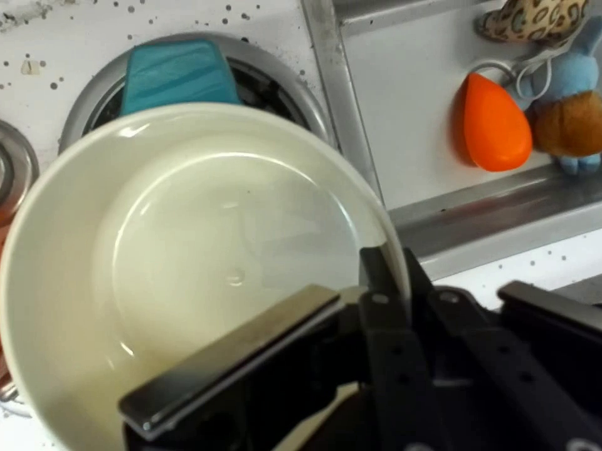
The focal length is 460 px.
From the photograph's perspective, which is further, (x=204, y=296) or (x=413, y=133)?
(x=413, y=133)

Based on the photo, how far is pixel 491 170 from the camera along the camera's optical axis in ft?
0.99

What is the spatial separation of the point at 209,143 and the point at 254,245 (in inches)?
1.65

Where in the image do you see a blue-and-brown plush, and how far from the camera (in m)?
(572, 123), 0.292 m

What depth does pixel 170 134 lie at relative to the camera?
15.1cm

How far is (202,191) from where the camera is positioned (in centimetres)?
17.2

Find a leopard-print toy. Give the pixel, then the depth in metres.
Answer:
[534, 22], 0.284 metres

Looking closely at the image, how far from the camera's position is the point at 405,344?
0.313 ft

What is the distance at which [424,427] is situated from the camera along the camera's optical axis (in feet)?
0.23

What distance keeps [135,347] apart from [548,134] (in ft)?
0.94

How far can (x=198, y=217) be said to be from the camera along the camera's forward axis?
174 millimetres

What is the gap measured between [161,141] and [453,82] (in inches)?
9.14

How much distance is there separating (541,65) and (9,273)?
319 mm

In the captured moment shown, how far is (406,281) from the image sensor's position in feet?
0.44

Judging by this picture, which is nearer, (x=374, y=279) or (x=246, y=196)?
(x=374, y=279)

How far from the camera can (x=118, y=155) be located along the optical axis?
0.495ft

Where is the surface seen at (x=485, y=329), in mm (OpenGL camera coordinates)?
(41, -23, -102)

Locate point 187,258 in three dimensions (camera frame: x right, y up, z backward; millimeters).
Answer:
(-43, -13, -176)

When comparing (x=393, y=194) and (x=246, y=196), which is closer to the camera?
(x=246, y=196)
